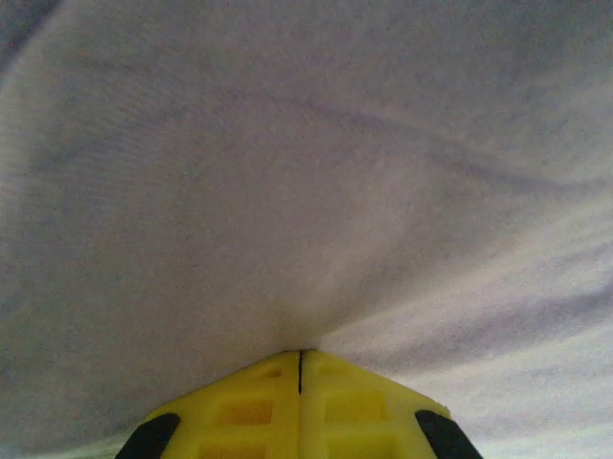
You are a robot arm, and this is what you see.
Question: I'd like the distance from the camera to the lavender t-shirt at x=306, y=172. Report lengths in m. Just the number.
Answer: 0.064

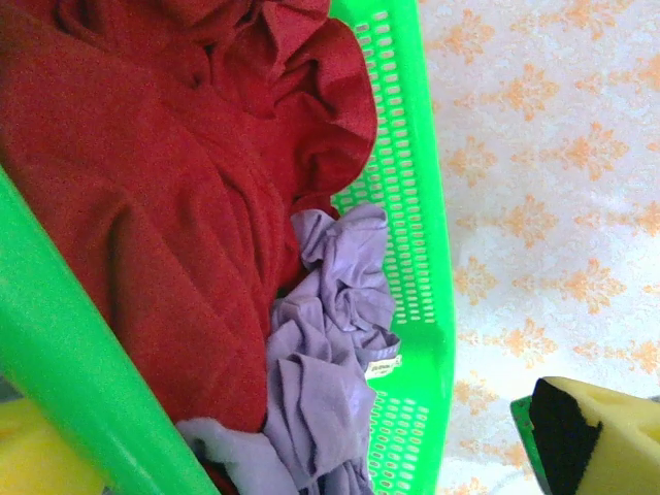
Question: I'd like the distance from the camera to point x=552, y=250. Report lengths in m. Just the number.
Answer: 0.443

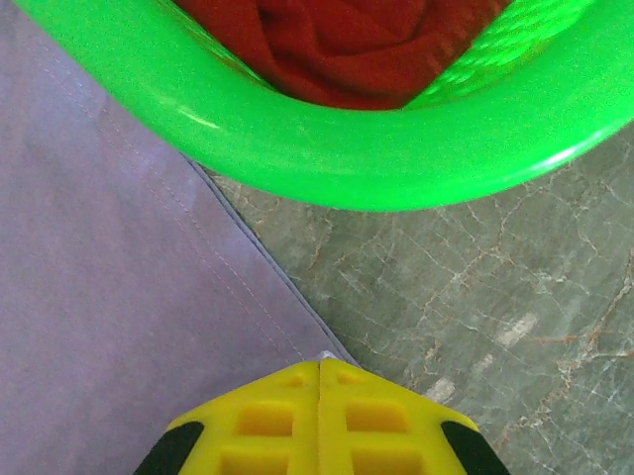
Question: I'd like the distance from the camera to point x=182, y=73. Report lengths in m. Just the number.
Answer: 0.069

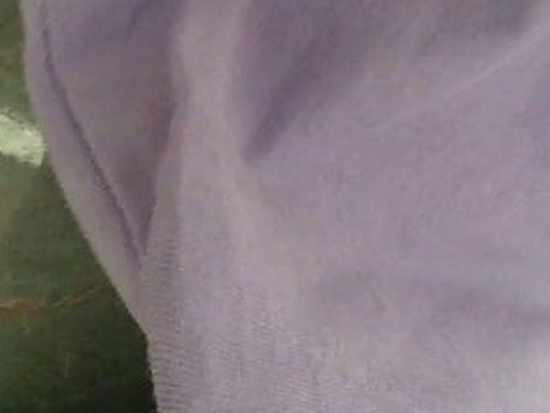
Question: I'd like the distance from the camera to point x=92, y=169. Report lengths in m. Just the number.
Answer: 0.130

